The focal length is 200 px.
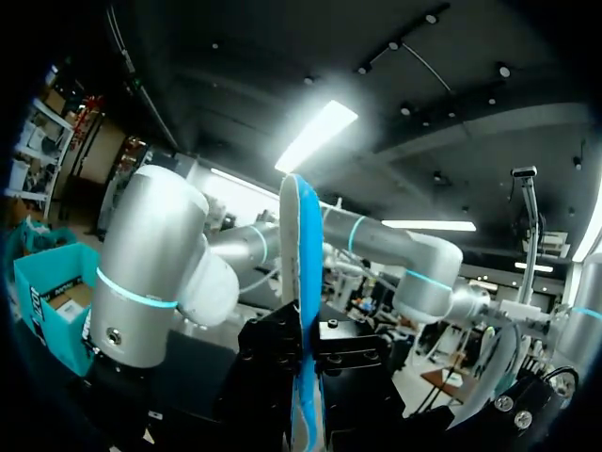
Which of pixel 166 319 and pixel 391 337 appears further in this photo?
pixel 391 337

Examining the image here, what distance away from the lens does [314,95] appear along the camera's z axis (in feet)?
6.580

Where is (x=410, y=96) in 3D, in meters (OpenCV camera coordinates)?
(1.068, -1.387, 1.491)

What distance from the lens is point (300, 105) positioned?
224.7cm

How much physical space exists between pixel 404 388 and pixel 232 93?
4365 mm

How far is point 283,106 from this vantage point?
7.691 ft

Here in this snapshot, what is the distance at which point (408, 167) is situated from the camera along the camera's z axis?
8.326 ft

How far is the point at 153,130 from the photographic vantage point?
3.233 m

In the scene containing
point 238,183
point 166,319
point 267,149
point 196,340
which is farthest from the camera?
point 238,183

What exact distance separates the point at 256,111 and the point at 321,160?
136.3cm

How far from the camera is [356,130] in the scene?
2.329 meters

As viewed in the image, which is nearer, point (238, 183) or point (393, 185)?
point (393, 185)

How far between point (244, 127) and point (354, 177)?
2.126 meters

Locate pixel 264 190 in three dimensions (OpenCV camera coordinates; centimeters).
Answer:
(-100.2, -97.4, 462.7)

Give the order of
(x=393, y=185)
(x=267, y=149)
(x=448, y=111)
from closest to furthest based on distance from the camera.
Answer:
(x=448, y=111) → (x=393, y=185) → (x=267, y=149)

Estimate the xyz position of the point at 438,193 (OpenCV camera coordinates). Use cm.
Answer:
(221.2, -63.5, 276.3)

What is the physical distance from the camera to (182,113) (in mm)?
2855

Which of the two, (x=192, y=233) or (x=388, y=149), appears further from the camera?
(x=388, y=149)

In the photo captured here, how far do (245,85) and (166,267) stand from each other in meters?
2.870

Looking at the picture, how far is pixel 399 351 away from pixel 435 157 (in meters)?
2.460

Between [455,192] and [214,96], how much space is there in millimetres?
4137

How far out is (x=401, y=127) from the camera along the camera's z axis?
1.970 m

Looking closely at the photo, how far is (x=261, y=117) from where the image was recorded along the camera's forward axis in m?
2.669
